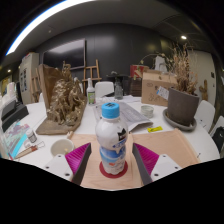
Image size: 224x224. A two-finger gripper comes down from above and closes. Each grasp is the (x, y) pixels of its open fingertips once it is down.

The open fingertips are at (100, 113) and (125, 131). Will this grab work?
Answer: Yes

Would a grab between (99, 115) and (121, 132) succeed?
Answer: Yes

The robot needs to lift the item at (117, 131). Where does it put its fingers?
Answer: [[91, 126], [126, 115]]

